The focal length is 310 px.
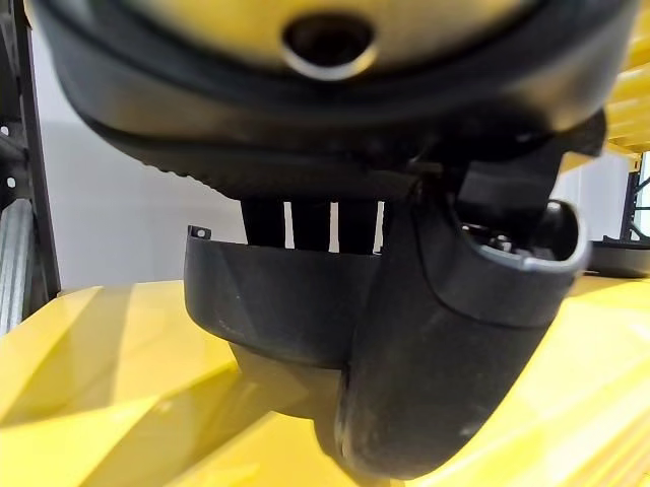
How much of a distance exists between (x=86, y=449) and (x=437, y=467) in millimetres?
114

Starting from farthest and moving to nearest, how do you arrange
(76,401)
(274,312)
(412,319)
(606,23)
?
(76,401)
(274,312)
(412,319)
(606,23)

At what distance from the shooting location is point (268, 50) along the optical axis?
1.86 inches

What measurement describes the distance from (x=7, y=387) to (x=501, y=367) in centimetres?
19.8

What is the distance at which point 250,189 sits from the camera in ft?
0.271

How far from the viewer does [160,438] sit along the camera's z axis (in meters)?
0.107

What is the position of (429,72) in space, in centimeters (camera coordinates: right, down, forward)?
(1.4, -2.9, 5.0)

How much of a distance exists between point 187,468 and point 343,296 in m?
0.075

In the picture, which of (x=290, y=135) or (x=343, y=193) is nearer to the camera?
(x=290, y=135)

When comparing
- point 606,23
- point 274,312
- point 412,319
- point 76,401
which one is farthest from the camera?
point 76,401

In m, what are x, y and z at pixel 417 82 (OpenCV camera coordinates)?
(0.013, -0.028, 0.050)

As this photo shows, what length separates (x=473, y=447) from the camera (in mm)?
125

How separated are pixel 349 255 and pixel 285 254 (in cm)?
1.9

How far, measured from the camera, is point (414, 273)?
6.1cm

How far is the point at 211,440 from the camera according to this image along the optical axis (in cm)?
10.5

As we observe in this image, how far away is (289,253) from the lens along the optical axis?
87 mm

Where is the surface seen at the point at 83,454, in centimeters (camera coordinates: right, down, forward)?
(-8.5, 6.7, 10.1)

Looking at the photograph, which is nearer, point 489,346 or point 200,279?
point 489,346

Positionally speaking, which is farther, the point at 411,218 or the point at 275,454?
the point at 275,454

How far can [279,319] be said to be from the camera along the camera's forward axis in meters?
0.089

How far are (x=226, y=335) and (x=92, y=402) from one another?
0.259 ft

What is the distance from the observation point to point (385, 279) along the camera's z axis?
0.221 feet

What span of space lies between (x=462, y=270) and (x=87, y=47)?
0.224 feet
